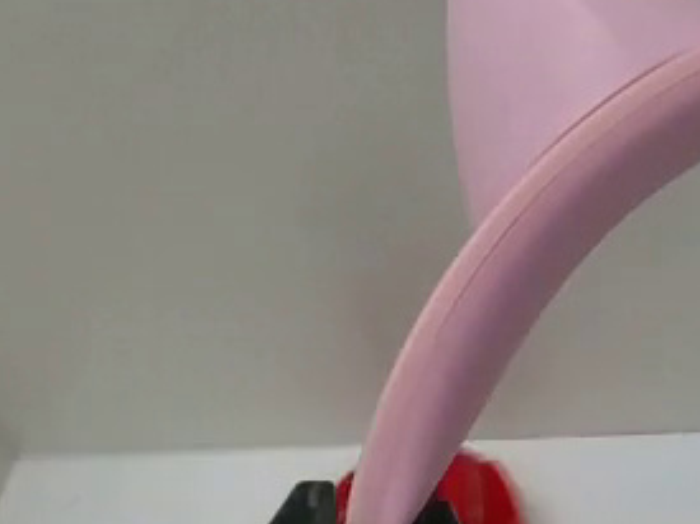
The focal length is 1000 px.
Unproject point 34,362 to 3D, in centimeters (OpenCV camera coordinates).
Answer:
(-23.7, 7.8, 76.8)

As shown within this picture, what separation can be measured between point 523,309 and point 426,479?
0.079ft

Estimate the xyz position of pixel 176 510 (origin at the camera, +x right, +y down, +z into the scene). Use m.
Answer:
(-0.139, 0.200, 0.796)

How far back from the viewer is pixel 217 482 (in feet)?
2.651

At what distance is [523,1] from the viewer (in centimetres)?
15.0

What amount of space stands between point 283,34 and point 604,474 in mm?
392

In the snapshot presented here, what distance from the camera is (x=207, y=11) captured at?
55.6 cm

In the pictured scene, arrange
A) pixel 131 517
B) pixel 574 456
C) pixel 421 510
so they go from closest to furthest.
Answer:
1. pixel 421 510
2. pixel 574 456
3. pixel 131 517

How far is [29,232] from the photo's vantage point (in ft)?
2.234

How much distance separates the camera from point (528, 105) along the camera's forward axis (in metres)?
0.144

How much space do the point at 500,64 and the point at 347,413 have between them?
62.7cm

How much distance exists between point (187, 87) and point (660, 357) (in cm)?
35.7

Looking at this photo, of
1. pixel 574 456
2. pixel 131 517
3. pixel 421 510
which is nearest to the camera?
pixel 421 510

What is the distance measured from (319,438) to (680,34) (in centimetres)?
67.8

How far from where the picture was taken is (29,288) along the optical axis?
0.716m

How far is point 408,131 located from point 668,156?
46.4 centimetres

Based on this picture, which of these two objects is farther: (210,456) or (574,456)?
(210,456)

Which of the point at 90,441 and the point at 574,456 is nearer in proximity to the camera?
the point at 574,456

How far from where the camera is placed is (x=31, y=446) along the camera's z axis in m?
0.842

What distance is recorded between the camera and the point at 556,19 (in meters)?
0.143

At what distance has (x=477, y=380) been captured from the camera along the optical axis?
0.121 meters

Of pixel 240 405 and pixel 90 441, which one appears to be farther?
pixel 90 441

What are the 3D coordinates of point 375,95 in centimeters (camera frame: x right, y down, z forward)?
(1.5, -9.0, 57.1)
